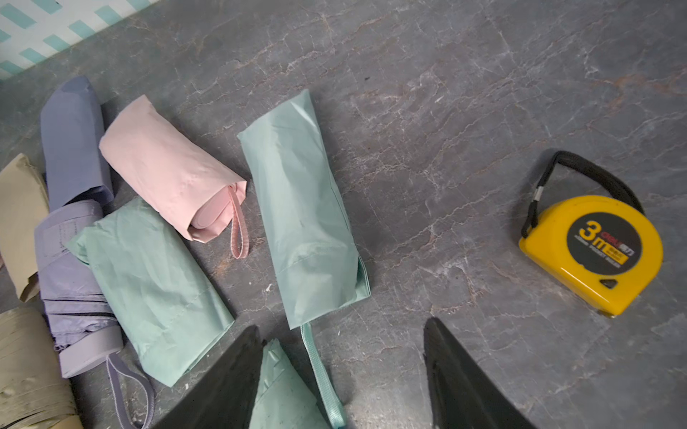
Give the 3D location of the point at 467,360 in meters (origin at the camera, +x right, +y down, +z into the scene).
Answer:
(0.041, 0.046, 0.077)

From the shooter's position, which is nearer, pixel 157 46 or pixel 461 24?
pixel 461 24

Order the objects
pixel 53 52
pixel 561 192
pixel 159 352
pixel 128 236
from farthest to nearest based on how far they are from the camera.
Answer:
pixel 53 52 → pixel 128 236 → pixel 159 352 → pixel 561 192

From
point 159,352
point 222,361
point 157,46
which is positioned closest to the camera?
point 222,361

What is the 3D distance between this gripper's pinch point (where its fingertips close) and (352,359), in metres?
0.11

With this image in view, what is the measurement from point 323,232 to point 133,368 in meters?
0.24

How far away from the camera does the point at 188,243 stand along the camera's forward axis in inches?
10.05

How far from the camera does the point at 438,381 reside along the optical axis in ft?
0.28

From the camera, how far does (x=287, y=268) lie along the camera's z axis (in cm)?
17.5

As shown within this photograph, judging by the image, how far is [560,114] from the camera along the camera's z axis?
189mm

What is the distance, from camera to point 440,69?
22.3 centimetres

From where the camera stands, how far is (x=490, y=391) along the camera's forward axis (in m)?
0.07

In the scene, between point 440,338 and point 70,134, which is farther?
point 70,134

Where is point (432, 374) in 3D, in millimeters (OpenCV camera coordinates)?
(35, 58, 90)

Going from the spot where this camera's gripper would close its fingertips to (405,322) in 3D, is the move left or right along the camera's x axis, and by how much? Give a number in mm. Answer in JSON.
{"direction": "right", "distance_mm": 52}

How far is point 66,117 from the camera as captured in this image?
0.30m

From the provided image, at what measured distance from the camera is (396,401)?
6.96 inches

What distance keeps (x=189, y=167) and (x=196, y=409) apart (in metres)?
0.21

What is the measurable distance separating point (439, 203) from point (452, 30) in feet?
0.52

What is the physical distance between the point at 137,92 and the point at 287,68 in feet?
0.74

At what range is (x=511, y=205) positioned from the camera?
0.18 metres

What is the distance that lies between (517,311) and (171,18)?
0.51 meters

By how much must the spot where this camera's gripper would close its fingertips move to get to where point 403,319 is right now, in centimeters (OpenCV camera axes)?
(5.0, 3.0, 9.2)

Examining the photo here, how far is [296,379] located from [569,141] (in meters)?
0.27

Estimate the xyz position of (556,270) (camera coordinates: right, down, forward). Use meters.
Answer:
(0.138, 0.037, 0.151)

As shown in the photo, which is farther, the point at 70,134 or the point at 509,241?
the point at 70,134

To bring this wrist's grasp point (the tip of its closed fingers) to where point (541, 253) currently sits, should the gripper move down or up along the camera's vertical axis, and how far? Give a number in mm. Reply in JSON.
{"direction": "up", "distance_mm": 23}
